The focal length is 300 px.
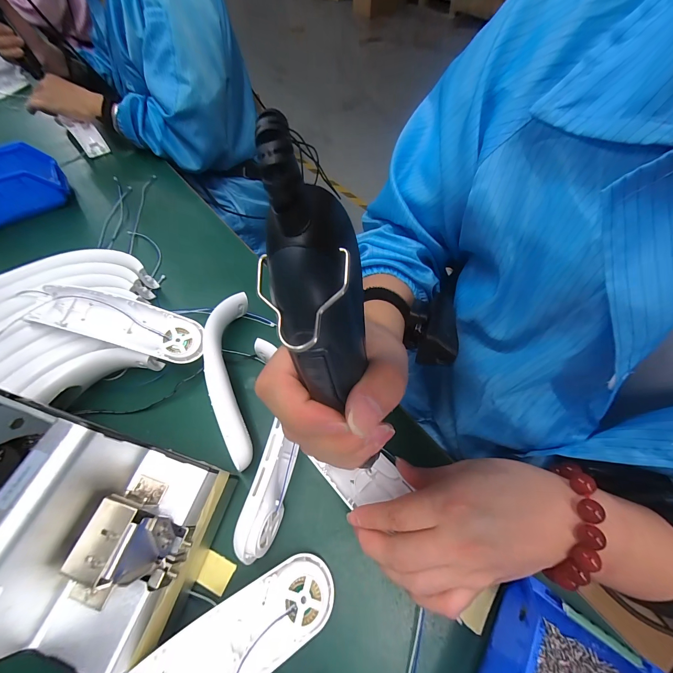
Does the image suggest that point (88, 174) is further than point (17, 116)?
No

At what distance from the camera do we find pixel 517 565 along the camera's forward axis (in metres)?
0.197

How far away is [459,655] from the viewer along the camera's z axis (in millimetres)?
232

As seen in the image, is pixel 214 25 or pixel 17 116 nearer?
pixel 214 25

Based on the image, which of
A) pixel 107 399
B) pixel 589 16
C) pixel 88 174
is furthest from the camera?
pixel 88 174

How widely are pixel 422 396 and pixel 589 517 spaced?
227mm

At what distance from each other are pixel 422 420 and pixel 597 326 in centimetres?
27.4

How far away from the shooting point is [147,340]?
32.3 centimetres

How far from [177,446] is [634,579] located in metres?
0.382

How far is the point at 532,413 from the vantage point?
9.03 inches

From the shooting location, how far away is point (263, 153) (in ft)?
2.401

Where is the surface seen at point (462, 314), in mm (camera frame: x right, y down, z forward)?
(113, -20, 269)

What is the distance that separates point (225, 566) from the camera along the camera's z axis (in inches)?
10.34

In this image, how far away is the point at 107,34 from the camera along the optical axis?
60.6 cm

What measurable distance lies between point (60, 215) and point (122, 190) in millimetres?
118

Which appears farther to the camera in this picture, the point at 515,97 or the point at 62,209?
the point at 62,209

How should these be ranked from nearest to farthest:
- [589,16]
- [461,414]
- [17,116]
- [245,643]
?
[589,16] → [245,643] → [461,414] → [17,116]

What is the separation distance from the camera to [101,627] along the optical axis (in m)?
0.188

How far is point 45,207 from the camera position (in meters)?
0.526

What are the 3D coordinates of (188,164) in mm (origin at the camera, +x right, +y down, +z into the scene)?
(-297, -346, 602)

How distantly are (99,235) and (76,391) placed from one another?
1.067 ft

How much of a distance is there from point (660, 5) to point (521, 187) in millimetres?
82

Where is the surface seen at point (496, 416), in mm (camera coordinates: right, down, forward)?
(131, 65, 245)
